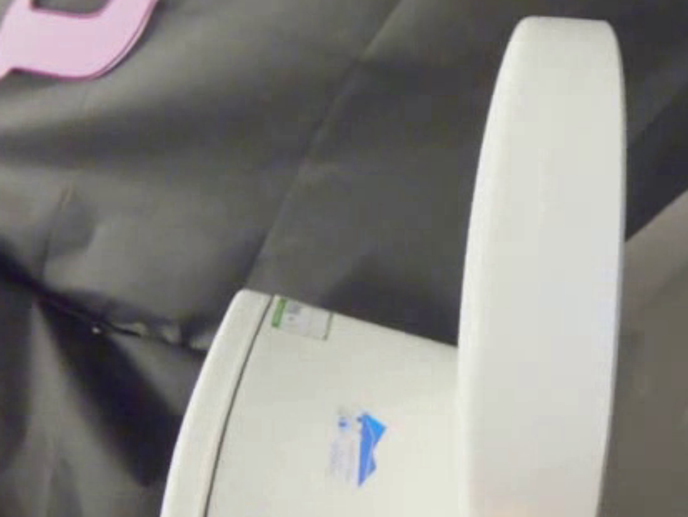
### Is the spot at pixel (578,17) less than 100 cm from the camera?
Yes

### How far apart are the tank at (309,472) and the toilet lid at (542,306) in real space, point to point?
Roughly 405 mm in a straight line.

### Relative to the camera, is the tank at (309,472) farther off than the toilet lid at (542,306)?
Yes

